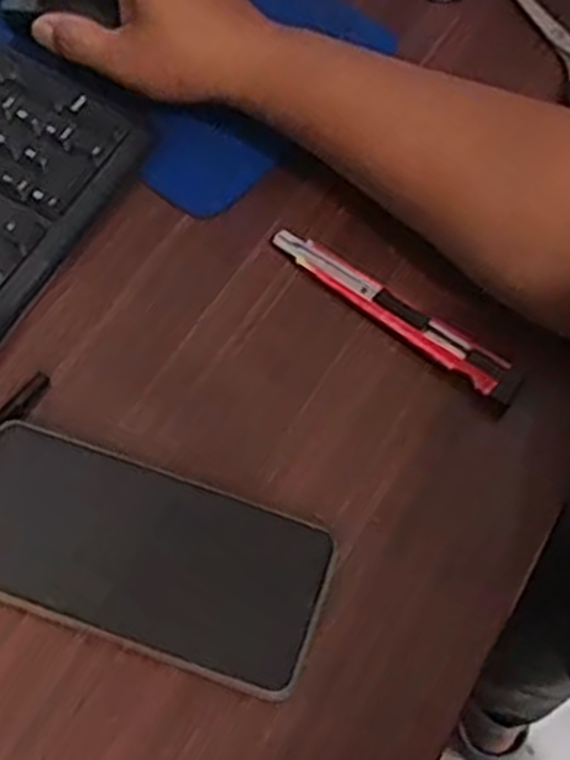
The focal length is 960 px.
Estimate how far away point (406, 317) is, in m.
0.478
